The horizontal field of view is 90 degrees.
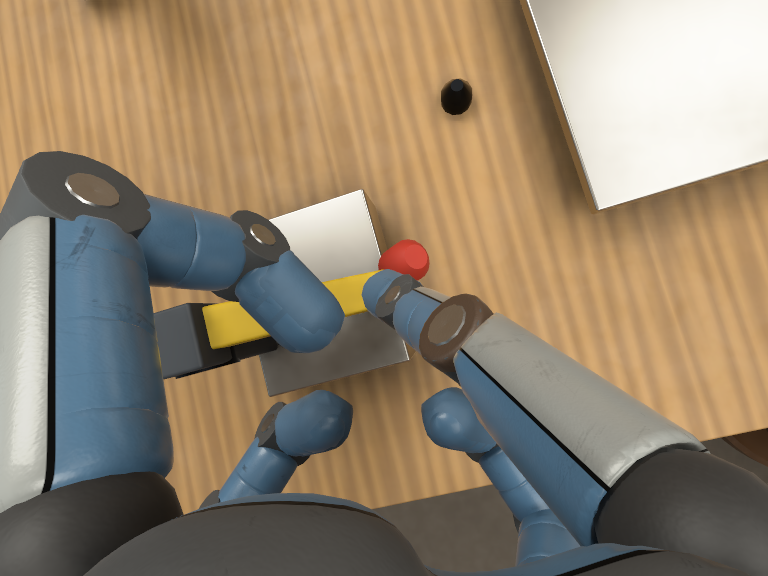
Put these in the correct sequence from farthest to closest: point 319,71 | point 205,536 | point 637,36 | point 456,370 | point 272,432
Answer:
point 319,71 > point 637,36 > point 272,432 > point 456,370 > point 205,536

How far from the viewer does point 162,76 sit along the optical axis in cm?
36.8

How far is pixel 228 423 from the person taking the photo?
1.111ft

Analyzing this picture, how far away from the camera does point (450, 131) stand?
12.62 inches

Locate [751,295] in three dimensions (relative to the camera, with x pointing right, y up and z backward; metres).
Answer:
(0.269, -0.005, -0.279)

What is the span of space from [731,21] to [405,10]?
23.6cm

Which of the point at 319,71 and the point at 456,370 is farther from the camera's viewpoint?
the point at 319,71

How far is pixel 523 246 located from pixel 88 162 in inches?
11.27

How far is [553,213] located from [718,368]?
16.4 cm

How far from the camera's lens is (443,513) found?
3.521 ft

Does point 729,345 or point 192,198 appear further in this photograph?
point 192,198

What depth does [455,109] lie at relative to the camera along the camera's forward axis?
0.312 meters

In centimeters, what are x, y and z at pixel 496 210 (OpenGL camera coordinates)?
(9.2, 6.3, -31.1)

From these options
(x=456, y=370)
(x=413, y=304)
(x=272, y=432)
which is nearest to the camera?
(x=456, y=370)

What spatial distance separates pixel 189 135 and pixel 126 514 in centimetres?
38.8

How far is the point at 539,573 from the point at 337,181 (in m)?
0.320

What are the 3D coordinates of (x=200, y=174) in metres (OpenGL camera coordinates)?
(-0.171, 0.106, -0.356)

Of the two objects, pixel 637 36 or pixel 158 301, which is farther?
pixel 158 301

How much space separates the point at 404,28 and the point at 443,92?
0.077 meters

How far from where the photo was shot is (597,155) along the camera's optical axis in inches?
10.33

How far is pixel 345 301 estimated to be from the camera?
9.36 inches

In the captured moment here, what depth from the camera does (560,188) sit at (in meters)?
0.304

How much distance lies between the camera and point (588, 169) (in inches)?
10.35
